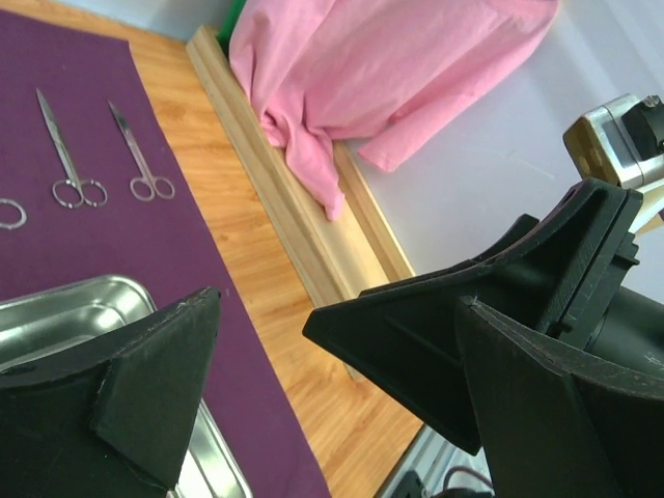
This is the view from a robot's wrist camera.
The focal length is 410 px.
Q: Depth to pixel column 240, row 225, please.
A: about 0.540 m
Q: Out of pixel column 422, row 279 and pixel column 489, row 19, which one is the farther away?
A: pixel column 489, row 19
Q: Is the gap between the camera and pixel column 558, row 457 smaller than 0.04 m?
A: no
Q: how far away is pixel column 292, row 392 from the camera in this shot
A: about 0.475 m
Q: Is pixel column 301, row 414 nearer the camera than pixel column 451, row 148, or is it the reverse?
A: pixel column 301, row 414
